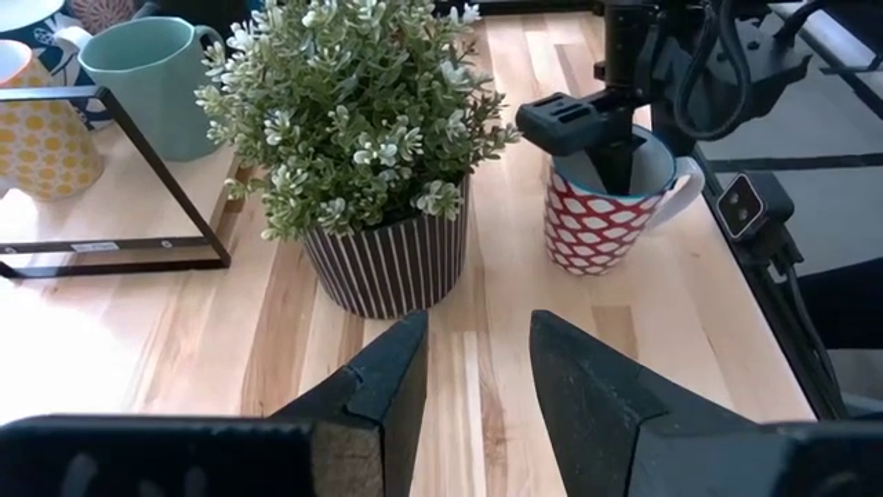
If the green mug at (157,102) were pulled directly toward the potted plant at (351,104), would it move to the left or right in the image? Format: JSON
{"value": "right"}
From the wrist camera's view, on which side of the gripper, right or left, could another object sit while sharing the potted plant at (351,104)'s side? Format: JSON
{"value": "left"}
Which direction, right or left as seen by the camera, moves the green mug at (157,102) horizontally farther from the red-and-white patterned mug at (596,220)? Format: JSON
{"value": "left"}
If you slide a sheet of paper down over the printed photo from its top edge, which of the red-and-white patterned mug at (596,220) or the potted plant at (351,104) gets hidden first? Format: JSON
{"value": "the potted plant"}
